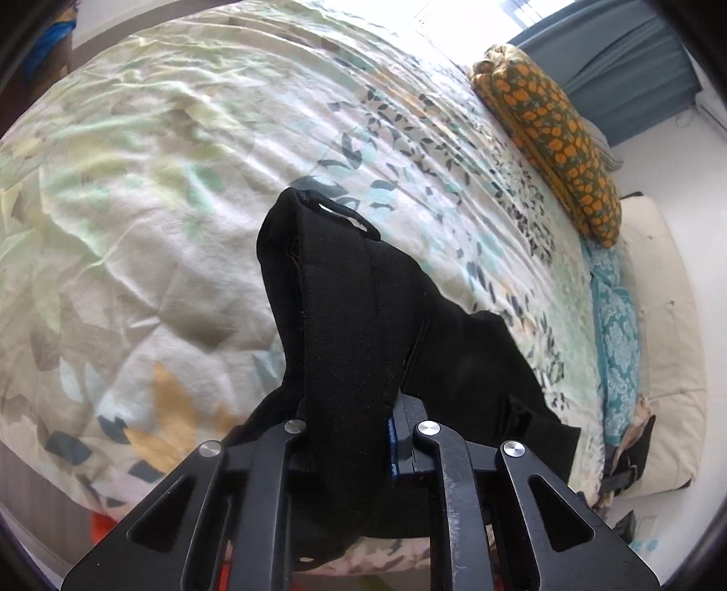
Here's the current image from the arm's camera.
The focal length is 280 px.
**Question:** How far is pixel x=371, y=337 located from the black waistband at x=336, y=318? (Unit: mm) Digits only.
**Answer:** 15

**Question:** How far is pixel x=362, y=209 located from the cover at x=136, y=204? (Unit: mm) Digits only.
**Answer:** 213

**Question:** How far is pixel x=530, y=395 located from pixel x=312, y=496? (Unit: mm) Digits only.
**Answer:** 354

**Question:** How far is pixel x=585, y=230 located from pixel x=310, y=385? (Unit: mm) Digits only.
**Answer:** 1419

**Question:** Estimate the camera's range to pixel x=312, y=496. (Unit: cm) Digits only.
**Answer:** 7.4

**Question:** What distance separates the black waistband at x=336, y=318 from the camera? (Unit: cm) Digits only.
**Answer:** 10.2

